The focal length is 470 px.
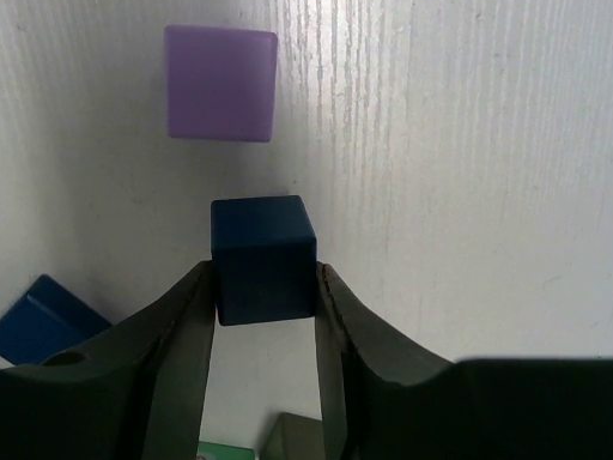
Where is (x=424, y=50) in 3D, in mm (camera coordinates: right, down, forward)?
(40, -60, 157)

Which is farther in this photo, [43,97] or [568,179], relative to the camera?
[568,179]

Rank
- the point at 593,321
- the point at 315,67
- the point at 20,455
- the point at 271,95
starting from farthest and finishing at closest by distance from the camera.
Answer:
1. the point at 593,321
2. the point at 315,67
3. the point at 271,95
4. the point at 20,455

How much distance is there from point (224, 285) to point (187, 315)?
0.03 m

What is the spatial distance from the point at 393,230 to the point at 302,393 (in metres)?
0.08

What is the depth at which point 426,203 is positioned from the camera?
179 millimetres

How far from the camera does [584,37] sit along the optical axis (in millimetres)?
163

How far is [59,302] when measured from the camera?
0.547 ft

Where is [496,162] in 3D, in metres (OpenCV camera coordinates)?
(0.070, -0.025, 0.176)

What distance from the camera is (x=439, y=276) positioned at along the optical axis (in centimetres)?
19.2

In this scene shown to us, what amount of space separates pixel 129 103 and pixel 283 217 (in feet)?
0.21

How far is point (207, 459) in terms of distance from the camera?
20.1cm

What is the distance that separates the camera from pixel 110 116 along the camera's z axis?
0.499 feet

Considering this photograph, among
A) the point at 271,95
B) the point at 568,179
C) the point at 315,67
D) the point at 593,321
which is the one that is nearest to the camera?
the point at 271,95

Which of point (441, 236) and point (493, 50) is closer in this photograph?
point (493, 50)

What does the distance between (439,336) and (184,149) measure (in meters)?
0.13

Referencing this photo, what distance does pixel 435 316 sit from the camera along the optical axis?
0.652 feet

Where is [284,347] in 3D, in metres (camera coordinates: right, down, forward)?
(-0.009, 0.049, 0.195)

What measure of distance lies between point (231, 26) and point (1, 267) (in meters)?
0.12

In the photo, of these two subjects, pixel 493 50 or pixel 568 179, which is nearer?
pixel 493 50

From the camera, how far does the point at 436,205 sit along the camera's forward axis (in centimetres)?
18.0

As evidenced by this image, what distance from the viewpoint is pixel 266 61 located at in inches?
4.89

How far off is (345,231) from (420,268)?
0.04 meters
